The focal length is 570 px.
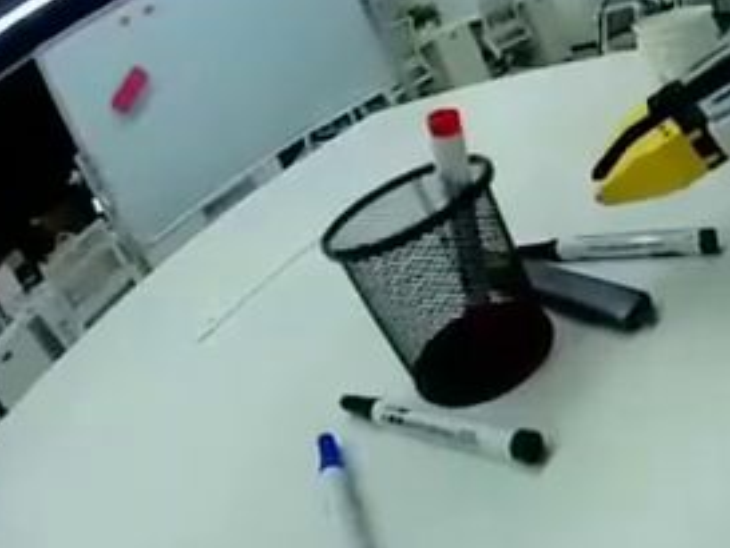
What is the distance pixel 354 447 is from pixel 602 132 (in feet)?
1.292

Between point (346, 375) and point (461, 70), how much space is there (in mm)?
4190

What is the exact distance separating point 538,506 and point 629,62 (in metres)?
0.712

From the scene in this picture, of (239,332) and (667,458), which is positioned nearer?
(667,458)

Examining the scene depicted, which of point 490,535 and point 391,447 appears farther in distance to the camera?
point 391,447

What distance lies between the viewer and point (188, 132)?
1365 millimetres

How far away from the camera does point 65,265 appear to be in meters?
3.029

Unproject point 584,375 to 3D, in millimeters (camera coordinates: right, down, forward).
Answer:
(101, 47, 244)

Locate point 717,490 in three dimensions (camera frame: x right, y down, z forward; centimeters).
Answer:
(11.9, 7.6, 15.6)

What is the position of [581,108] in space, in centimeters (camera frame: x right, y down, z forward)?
(24.2, -19.9, 60.3)

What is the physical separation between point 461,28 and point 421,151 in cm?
379.6

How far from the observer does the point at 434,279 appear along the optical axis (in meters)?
0.241

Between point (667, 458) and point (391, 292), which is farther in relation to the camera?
point (391, 292)

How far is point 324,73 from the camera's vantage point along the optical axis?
59.96 inches

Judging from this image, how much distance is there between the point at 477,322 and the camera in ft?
0.822

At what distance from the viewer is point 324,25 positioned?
4.926 ft

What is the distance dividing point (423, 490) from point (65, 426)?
58.9cm

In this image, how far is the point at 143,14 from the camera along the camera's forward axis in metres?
1.262

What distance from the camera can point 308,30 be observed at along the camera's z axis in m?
1.480

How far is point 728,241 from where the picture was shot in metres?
0.266

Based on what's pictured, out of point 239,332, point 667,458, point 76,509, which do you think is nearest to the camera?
point 667,458

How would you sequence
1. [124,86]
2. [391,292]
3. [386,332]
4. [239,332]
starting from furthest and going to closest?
[124,86], [239,332], [386,332], [391,292]

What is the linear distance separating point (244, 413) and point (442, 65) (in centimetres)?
414.9
